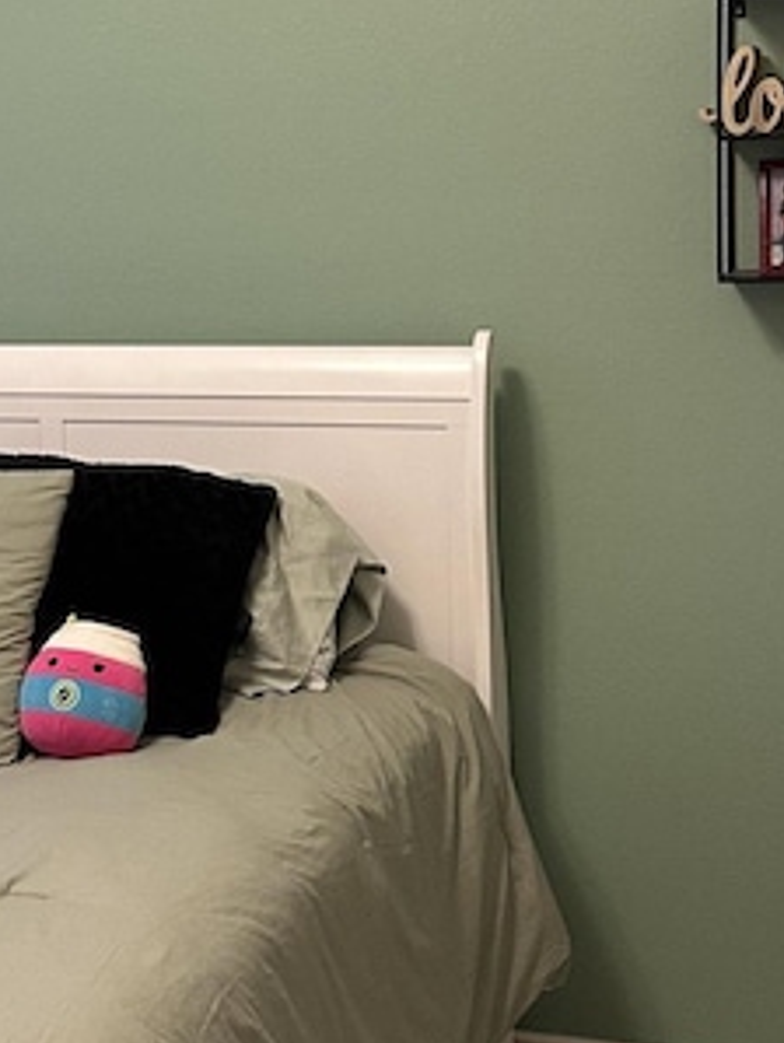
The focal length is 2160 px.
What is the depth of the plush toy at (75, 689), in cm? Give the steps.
Opposite edges: (78, 619), (78, 760)
Actual span ≈ 17.8 cm
Apparent span = 760 - 619 = 141 px
Distance = focal length × actual span / apparent span = 2160 × 17.8 / 141 = 272.7 cm
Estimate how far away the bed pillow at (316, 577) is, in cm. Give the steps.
Opposite edges: (313, 491), (262, 698)
Actual span ≈ 29.6 cm
Apparent span = √((313 - 262)² + (698 - 491)²) = 213 px
Distance = focal length × actual span / apparent span = 2160 × 29.6 / 213 = 300.2 cm
